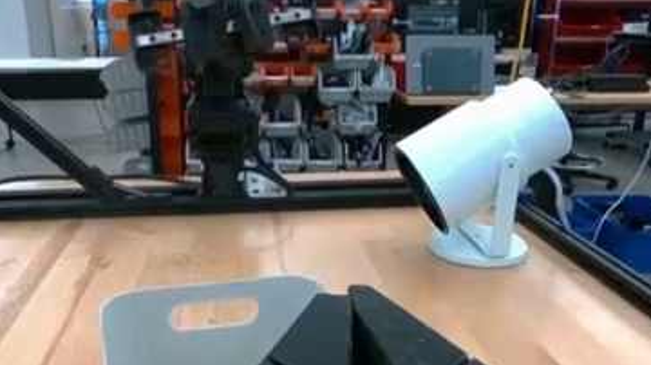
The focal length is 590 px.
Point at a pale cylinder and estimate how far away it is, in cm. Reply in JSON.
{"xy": [487, 159], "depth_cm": 55.7}
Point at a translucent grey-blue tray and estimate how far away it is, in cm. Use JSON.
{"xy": [207, 344], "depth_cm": 38.5}
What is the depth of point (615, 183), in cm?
330.8
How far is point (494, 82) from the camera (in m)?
2.317
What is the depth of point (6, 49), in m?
4.703
